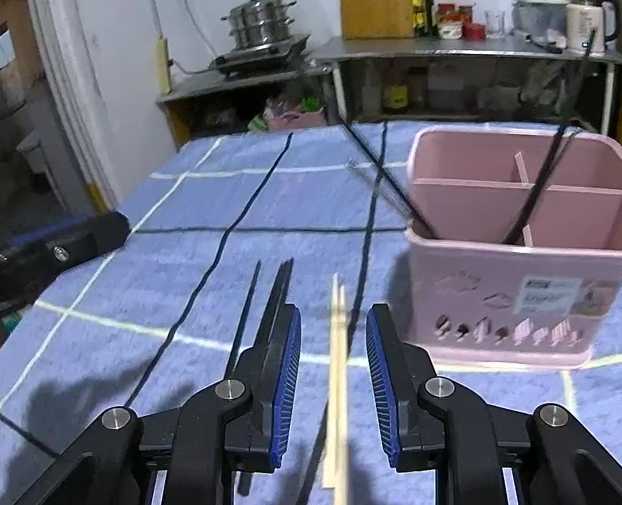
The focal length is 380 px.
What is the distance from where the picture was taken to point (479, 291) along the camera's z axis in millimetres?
209

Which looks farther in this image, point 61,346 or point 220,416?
point 61,346

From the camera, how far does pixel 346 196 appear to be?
45.4 cm

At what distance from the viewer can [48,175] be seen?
1.931 m

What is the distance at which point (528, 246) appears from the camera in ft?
0.638

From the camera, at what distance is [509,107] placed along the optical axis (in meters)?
1.324

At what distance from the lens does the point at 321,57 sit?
3.861 ft

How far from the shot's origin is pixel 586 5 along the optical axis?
0.778 metres

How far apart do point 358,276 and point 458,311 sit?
5.05 inches

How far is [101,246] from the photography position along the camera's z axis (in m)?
0.152

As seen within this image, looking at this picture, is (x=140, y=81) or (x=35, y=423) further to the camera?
(x=140, y=81)

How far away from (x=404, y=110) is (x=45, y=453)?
1619 millimetres

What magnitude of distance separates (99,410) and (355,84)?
1.473 meters

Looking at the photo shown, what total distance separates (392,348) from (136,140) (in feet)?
4.849

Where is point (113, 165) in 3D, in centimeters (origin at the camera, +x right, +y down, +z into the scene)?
(-75.0, -31.5, 126.7)

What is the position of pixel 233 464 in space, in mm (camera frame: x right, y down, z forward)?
(-16, 44, 68)

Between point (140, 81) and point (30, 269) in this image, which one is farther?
point (140, 81)
